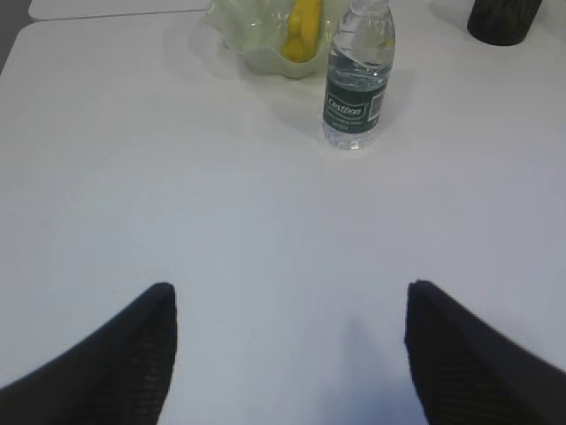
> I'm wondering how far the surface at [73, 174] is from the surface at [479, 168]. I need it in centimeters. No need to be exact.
41
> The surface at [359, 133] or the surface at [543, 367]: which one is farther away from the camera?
surface at [359, 133]
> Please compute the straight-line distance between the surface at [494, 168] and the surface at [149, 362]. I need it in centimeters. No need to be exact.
43
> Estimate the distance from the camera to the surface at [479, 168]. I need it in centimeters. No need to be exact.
45
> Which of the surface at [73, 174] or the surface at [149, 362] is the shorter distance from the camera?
surface at [149, 362]
